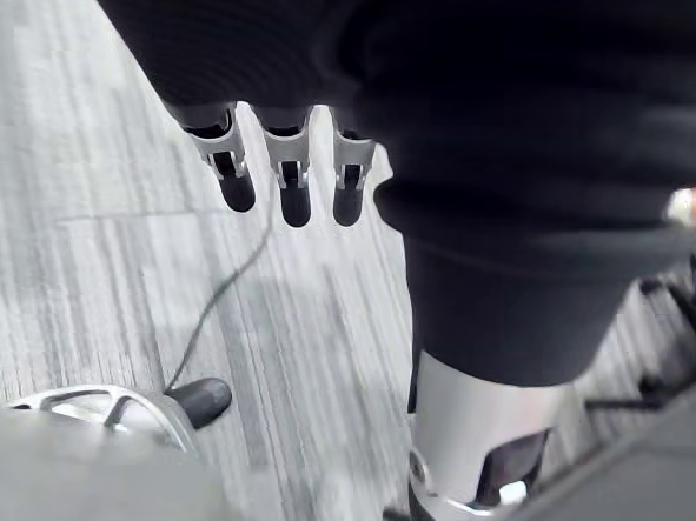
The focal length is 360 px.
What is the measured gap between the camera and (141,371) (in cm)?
54.1

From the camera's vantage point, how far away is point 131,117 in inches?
24.91

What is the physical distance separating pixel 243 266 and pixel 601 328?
24.05 inches

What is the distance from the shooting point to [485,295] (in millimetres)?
67

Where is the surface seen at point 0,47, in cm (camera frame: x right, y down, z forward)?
(-54.4, -33.4, 57.9)

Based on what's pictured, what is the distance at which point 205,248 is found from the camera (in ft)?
2.046

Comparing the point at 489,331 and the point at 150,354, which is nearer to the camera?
the point at 489,331

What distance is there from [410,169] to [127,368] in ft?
1.980

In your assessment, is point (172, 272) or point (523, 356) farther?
point (172, 272)

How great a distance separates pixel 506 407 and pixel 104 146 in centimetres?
71.6

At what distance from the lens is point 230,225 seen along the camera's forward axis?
2.131 feet

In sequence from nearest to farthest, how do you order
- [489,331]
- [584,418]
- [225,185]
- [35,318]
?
[489,331] → [225,185] → [35,318] → [584,418]

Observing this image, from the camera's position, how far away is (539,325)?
70 mm

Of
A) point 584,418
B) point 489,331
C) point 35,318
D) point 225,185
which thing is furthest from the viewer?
point 584,418

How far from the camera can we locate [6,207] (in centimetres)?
53.6

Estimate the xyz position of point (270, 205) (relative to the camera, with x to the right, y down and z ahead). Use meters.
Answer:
(-0.148, -0.105, 0.690)

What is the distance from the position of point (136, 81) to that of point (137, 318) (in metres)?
0.414

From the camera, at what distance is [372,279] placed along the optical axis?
726 millimetres

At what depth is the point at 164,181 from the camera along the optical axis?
24.64 inches

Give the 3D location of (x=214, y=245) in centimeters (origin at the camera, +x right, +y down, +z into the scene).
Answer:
(-23.0, -2.6, 63.0)

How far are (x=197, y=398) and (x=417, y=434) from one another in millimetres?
515

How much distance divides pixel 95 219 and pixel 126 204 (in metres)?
0.049

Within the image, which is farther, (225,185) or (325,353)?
(325,353)
